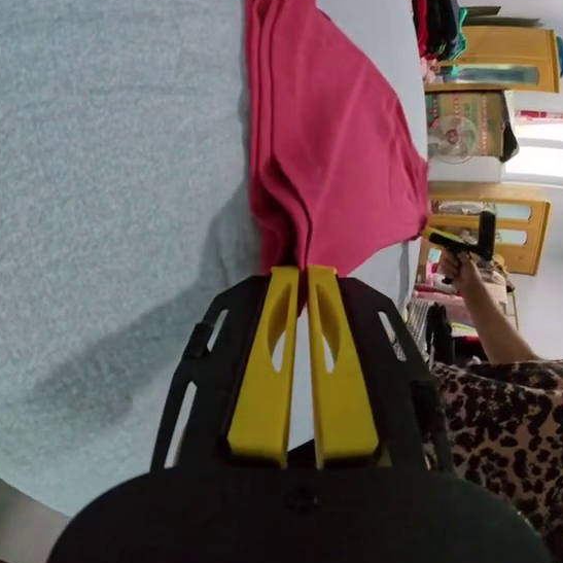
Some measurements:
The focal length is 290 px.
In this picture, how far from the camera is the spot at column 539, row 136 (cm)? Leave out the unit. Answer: 232.0
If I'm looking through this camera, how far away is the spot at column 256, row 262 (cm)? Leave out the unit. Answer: 19.4
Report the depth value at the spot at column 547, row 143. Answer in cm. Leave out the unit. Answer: 230.2
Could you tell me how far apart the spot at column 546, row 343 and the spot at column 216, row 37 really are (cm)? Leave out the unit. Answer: 307.7
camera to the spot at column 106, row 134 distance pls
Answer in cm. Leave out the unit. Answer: 10.0
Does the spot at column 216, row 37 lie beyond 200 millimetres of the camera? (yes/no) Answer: No
